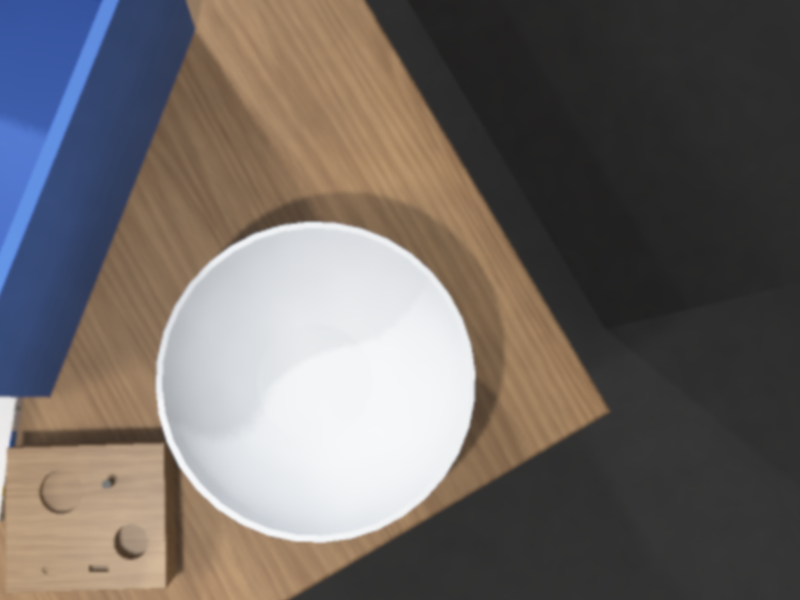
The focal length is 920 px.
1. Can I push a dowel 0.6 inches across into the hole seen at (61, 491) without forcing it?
Yes.
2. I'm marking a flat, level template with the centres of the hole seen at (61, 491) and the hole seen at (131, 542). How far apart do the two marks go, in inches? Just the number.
2.0
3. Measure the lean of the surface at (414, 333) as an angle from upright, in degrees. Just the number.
39
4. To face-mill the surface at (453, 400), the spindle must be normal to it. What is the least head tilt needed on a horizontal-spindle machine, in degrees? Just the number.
21
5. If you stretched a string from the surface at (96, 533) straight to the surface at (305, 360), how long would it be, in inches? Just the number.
6.5
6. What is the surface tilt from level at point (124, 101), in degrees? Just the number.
90
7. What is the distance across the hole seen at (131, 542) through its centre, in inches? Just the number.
0.8
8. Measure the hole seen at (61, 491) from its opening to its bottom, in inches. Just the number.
0.3
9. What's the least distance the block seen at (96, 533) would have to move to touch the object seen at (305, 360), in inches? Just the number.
0.6
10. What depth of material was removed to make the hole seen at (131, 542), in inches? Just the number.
0.6
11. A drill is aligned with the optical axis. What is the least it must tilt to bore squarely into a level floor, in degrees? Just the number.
8
